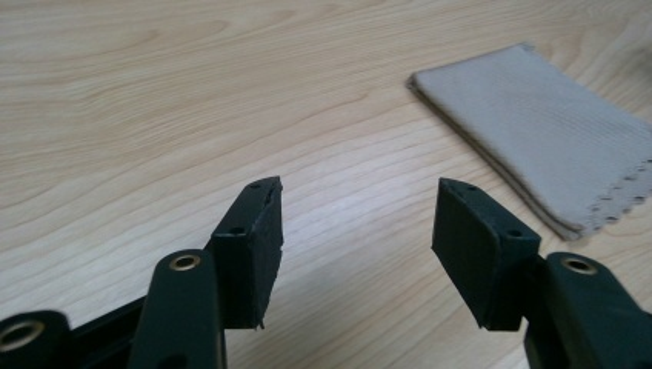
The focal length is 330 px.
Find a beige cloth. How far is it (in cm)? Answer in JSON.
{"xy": [566, 146], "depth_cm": 19.2}
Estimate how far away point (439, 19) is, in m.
0.264
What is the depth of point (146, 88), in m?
0.170
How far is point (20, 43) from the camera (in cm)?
17.4
